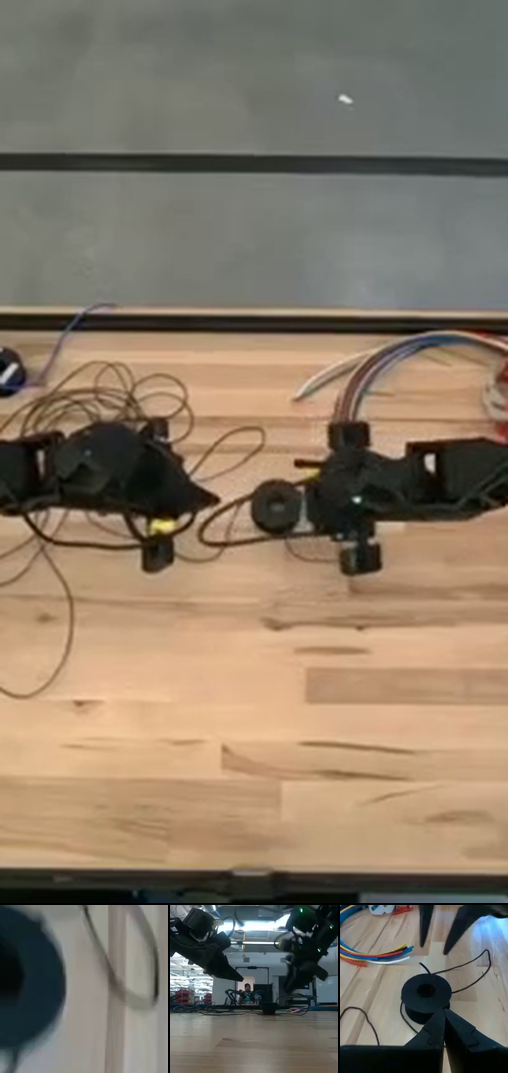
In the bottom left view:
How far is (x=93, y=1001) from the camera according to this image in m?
0.23

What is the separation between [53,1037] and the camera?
20.1 cm

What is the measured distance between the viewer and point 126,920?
261mm

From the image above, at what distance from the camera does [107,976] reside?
9.36 inches

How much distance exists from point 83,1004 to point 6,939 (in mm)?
78

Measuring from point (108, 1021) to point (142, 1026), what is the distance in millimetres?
27

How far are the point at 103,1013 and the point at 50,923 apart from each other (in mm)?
61

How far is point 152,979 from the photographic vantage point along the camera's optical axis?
10.34 inches

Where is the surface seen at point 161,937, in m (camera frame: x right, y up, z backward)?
(0.050, 0.034, -0.279)

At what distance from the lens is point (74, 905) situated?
0.773 feet

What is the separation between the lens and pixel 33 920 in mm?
167

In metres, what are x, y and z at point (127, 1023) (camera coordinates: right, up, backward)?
(0.025, -0.022, -0.239)

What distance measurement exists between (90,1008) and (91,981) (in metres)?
0.02

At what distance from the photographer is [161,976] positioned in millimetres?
269

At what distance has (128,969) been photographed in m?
0.25

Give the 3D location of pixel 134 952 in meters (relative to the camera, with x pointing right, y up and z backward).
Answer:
(0.030, 0.023, -0.258)
